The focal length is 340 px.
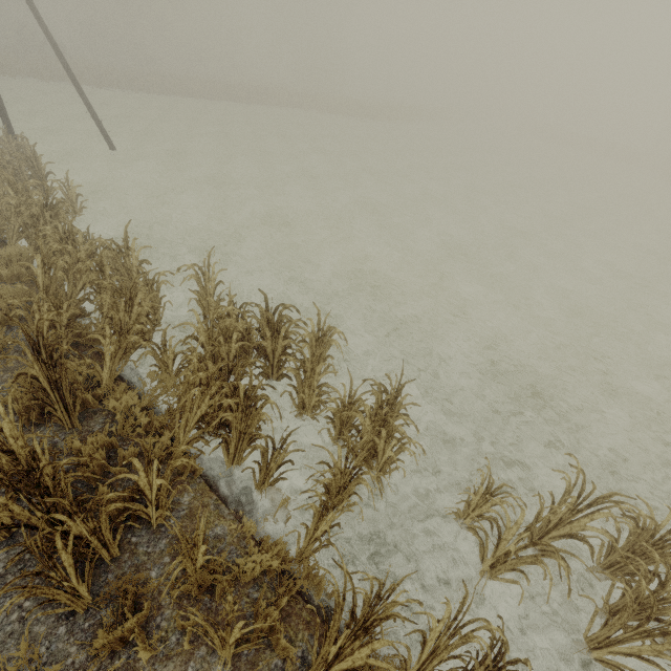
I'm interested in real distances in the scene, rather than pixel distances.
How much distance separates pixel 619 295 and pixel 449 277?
23.2ft

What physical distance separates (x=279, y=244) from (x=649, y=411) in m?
11.6

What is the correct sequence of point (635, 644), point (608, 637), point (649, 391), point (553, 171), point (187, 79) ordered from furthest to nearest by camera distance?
1. point (187, 79)
2. point (553, 171)
3. point (649, 391)
4. point (635, 644)
5. point (608, 637)

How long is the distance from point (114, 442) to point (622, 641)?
21.7ft

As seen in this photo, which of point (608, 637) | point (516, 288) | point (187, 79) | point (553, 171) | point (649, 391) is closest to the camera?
point (608, 637)

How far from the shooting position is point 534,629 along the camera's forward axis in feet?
14.1

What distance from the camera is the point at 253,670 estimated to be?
3.32 meters

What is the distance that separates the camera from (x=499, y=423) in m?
7.00

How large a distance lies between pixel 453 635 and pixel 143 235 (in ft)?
41.5

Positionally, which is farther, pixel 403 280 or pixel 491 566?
pixel 403 280

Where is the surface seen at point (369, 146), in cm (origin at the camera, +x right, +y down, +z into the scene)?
(306, -1700, 3014)

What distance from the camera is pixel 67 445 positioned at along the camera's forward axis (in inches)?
184

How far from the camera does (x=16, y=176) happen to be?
11086 mm

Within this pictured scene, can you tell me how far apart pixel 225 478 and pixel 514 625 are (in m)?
4.32

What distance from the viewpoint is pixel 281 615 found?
12.2 ft

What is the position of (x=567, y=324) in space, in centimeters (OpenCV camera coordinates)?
(745, -35, 1076)

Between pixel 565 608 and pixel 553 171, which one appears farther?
pixel 553 171

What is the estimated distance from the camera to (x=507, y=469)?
614cm

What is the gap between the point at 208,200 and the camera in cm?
1466

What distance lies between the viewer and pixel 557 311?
11.3 m

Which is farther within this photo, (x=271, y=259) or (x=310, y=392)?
(x=271, y=259)
